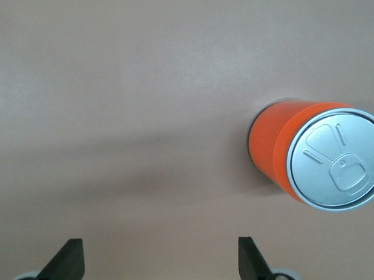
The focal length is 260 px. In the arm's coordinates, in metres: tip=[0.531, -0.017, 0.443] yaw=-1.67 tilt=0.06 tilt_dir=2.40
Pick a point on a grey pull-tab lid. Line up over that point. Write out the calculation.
Grey pull-tab lid: pixel (340, 158)
Spot straight below the gripper: (179, 139)
Offset right in the image ~ 0.253 m
Offset up in the image ~ -0.003 m
Image right, in the arm's axes = (cos(yaw), sin(yaw)) = (cos(-1.67), sin(-1.67)) = (-0.099, -0.995)
Image up, in the arm's axes = (-sin(yaw), cos(yaw)) = (0.995, -0.099)
Move = offset right * image right + offset up * image up = 0.253 * (-0.099, -0.995) + (-0.003) * (0.995, -0.099) = (-0.028, -0.251) m
Goal = tip + move = (0.531, -0.017) + (-0.028, -0.251) = (0.503, -0.268) m
Distance to move = sqrt((-0.028)**2 + (-0.251)**2) = 0.253 m
Lined up to begin with (within 0.02 m)? 0.253 >= 0.02, so no
